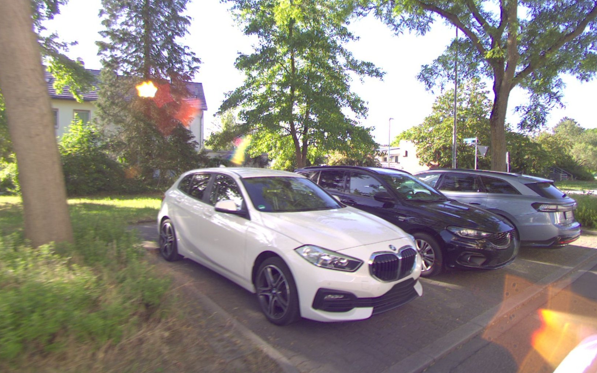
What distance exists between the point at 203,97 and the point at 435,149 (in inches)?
914

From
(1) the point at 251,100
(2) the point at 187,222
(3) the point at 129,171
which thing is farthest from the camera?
(1) the point at 251,100

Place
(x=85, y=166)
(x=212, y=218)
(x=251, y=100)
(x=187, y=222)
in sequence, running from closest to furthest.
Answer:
(x=212, y=218) < (x=187, y=222) < (x=85, y=166) < (x=251, y=100)

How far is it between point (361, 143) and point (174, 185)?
13458 millimetres

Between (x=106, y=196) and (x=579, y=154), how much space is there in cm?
5784

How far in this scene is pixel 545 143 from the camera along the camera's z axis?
38510 millimetres

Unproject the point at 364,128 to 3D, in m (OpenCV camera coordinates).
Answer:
(3.13, -2.65, 17.18)

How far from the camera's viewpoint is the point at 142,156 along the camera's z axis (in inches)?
690

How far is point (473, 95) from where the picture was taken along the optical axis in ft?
126

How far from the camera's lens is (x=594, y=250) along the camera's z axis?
24.4 feet

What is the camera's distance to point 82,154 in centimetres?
1582

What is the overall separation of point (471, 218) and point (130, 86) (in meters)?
18.6

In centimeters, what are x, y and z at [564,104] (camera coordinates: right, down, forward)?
(783, -234, 1075)

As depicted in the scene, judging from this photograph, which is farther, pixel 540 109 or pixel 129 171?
pixel 129 171

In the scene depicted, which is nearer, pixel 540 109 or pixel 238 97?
pixel 540 109

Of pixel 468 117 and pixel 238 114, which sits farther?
pixel 468 117

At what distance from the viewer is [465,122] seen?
112 feet

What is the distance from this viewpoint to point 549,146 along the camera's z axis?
40.1m

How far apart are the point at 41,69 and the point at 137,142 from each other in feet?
47.8

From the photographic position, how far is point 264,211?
3.96m

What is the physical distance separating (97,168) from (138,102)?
13.8 ft

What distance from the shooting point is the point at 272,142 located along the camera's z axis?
20.7m

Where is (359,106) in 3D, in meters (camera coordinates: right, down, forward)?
(3.17, -4.06, 19.02)
